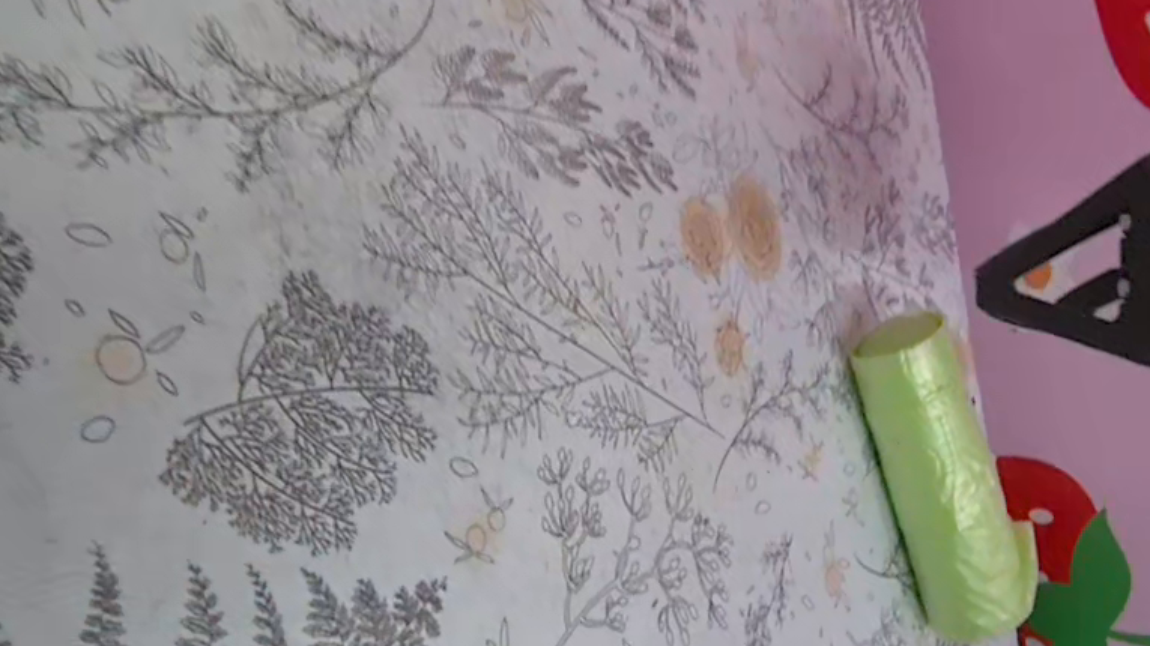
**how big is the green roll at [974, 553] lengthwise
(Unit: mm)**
Approximately 142 mm

